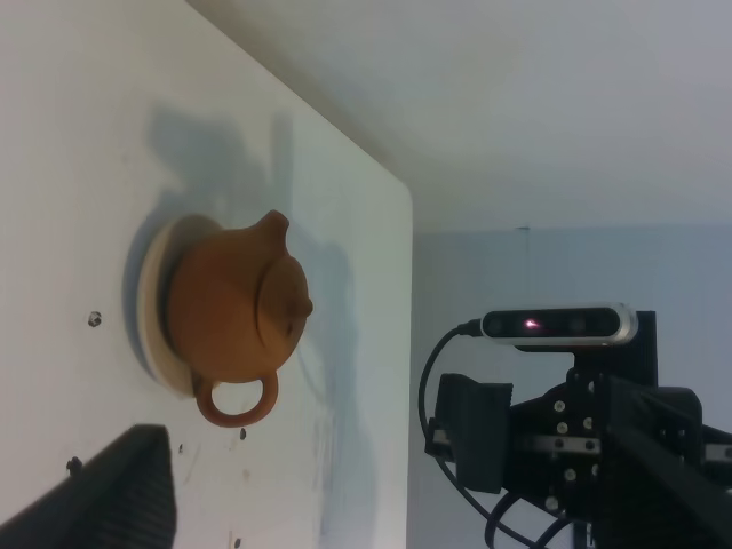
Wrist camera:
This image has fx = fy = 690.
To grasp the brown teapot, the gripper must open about 8 centimeters.
